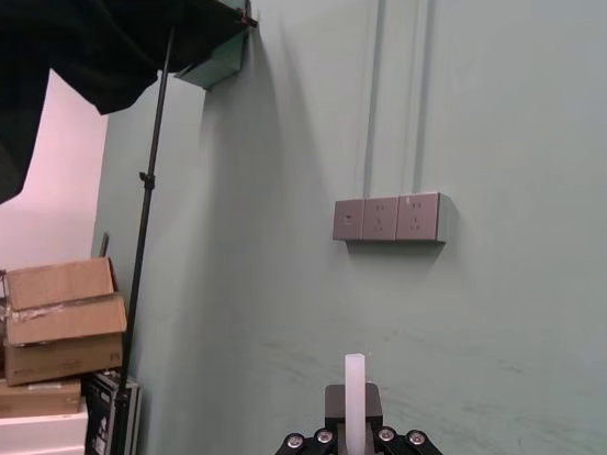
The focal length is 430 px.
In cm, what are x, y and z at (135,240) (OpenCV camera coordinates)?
(-76.3, 5.9, 200.1)

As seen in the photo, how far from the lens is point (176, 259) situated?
1613 millimetres

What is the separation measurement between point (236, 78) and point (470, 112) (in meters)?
0.894

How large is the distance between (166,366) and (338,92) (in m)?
1.137

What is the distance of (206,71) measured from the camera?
4.830 ft

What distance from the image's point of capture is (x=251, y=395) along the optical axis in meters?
1.156

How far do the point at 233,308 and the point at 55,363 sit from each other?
2.814 feet

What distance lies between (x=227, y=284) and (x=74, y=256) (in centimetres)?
152.6

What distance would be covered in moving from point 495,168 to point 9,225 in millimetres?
2394

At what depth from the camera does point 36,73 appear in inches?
46.33

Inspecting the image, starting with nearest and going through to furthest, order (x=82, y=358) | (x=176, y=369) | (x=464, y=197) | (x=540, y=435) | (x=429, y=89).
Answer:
(x=540, y=435), (x=464, y=197), (x=429, y=89), (x=176, y=369), (x=82, y=358)

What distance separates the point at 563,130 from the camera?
0.643 meters

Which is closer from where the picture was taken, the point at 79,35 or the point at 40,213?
the point at 79,35

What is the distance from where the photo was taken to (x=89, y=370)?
1.704 metres

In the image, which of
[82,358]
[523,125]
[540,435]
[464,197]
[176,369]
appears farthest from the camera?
[82,358]

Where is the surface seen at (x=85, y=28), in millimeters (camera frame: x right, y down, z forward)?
(-516, -471, 1059)

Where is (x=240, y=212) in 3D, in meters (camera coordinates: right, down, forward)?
(-0.187, -0.043, 1.312)

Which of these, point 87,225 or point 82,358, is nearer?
point 82,358

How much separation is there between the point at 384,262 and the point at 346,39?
0.558 m

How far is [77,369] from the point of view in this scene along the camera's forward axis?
168.2cm

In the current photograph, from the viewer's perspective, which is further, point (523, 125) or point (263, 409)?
point (263, 409)

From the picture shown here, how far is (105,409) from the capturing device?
1588 mm

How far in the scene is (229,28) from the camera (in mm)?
1198
